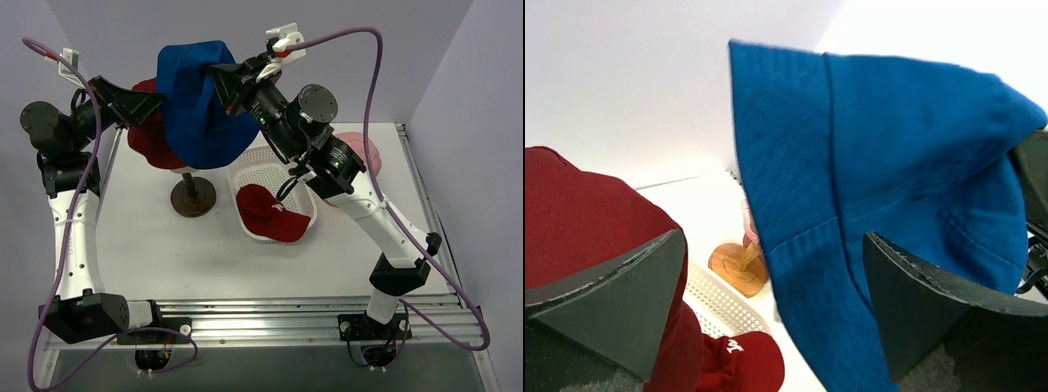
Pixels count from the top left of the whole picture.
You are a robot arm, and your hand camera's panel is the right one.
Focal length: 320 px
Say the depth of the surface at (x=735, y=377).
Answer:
About 51.9 cm.
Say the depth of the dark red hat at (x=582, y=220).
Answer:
About 16.4 cm.
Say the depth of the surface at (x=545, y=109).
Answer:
About 49.8 cm.
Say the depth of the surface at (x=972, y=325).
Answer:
About 6.2 cm.
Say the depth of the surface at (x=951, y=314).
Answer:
About 7.0 cm.
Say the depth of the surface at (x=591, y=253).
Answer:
About 15.5 cm.
